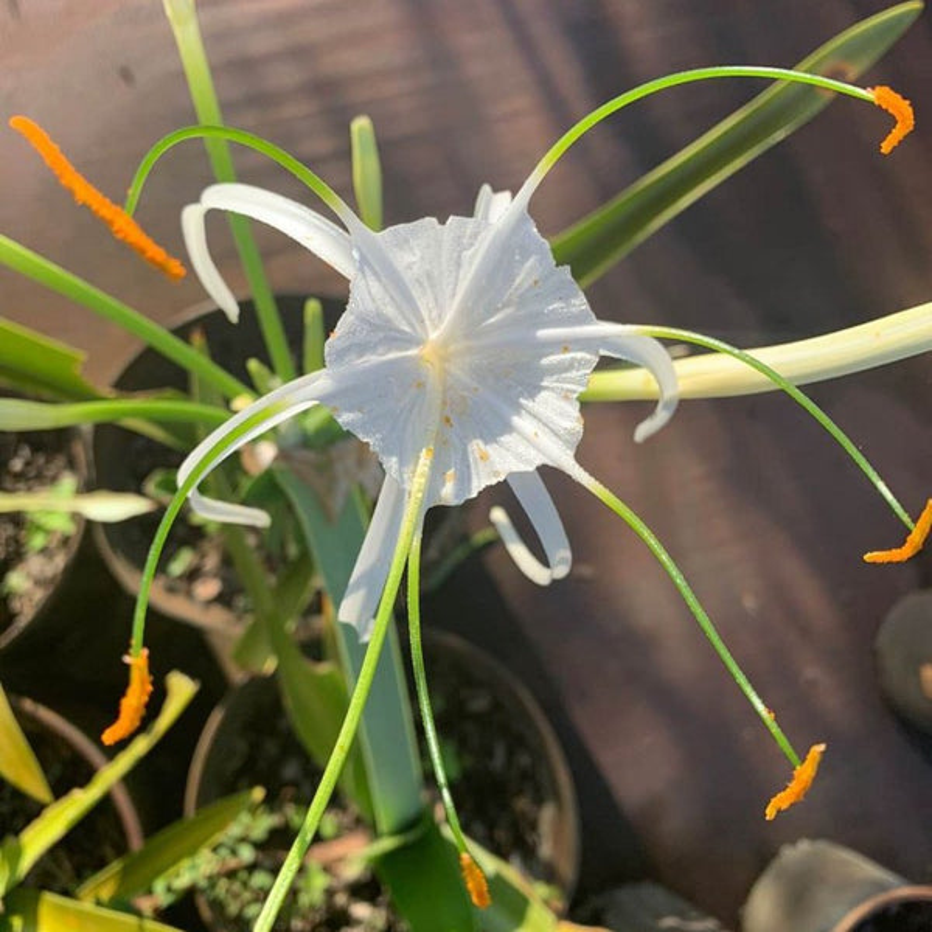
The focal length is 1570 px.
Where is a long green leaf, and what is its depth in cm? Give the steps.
Location: (389, 676)
Endpoints: (289, 471), (410, 822)
Size in pixels = sqrt((410 - 289)^2 + (822 - 471)^2) = 371 px
Real size: about 11.6 cm
Depth = focal length * real size / size in pixels = 1570 * 11.6 / 371 = 49.1 cm
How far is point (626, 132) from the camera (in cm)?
72.1
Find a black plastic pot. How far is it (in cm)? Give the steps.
Location: (440, 657)
Endpoints: (204, 732), (564, 760)
Size in pixels = sqrt((564 - 204)^2 + (760 - 732)^2) = 361 px
Real size: about 14.2 cm
Depth = focal length * real size / size in pixels = 1570 * 14.2 / 361 = 61.8 cm
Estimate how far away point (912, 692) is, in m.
0.671
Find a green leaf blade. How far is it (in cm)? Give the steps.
Location: (165, 850)
Endpoints: (83, 901), (263, 789)
Size in pixels = sqrt((263 - 83)^2 + (901 - 789)^2) = 212 px
Real size: about 7.2 cm
Depth = focal length * real size / size in pixels = 1570 * 7.2 / 212 = 53.3 cm
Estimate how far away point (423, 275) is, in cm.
37.6
